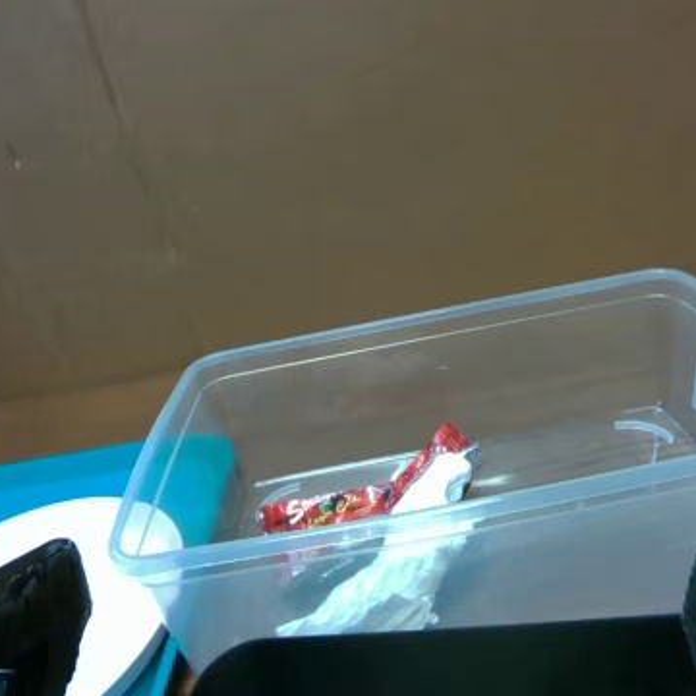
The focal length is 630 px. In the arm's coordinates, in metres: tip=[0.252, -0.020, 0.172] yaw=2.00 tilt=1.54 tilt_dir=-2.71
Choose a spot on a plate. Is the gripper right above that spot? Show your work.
Plate: pixel (64, 522)
Where the gripper would land: below the picture
Offset right in the picture ~ -0.237 m
Offset up in the picture ~ 0.233 m
Picture right, in the arm's axes = (cos(yaw), sin(yaw)) = (cos(2.00), sin(2.00)) = (-0.416, 0.909)
Picture up, in the arm's axes = (-sin(yaw), cos(yaw)) = (-0.909, -0.416)
Move = offset right * picture right + offset up * picture up = -0.237 * (-0.416, 0.909) + 0.233 * (-0.909, -0.416) = (-0.113, -0.312) m
Target = tip + move = (0.252, -0.020) + (-0.113, -0.312) = (0.139, -0.332) m
Length of the move = sqrt((-0.113)**2 + (-0.312)**2) = 0.332 m
Lined up (within 0.02 m)? 0.332 >= 0.02, so no
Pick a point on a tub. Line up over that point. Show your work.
Tub: pixel (544, 445)
Where the gripper would land: below the picture
Offset right in the picture ~ 0.073 m
Offset up in the picture ~ 0.272 m
Picture right, in the arm's axes = (cos(yaw), sin(yaw)) = (cos(2.00), sin(2.00)) = (-0.416, 0.909)
Picture up, in the arm's axes = (-sin(yaw), cos(yaw)) = (-0.909, -0.416)
Move = offset right * picture right + offset up * picture up = 0.073 * (-0.416, 0.909) + 0.272 * (-0.909, -0.416) = (-0.278, -0.047) m
Target = tip + move = (0.252, -0.020) + (-0.278, -0.047) = (-0.026, -0.067) m
Length of the move = sqrt((-0.278)**2 + (-0.047)**2) = 0.282 m
Lined up before the move (within 0.02 m)? 0.282 >= 0.02, so no
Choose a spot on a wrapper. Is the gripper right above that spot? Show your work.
Wrapper: pixel (372, 492)
Where the gripper would land: below the picture
Offset right in the picture ~ -0.038 m
Offset up in the picture ~ 0.221 m
Picture right, in the arm's axes = (cos(yaw), sin(yaw)) = (cos(2.00), sin(2.00)) = (-0.416, 0.909)
Picture up, in the arm's axes = (-sin(yaw), cos(yaw)) = (-0.909, -0.416)
Move = offset right * picture right + offset up * picture up = -0.038 * (-0.416, 0.909) + 0.221 * (-0.909, -0.416) = (-0.185, -0.126) m
Target = tip + move = (0.252, -0.020) + (-0.185, -0.126) = (0.067, -0.146) m
Length of the move = sqrt((-0.185)**2 + (-0.126)**2) = 0.224 m
Lined up (within 0.02 m)? 0.224 >= 0.02, so no
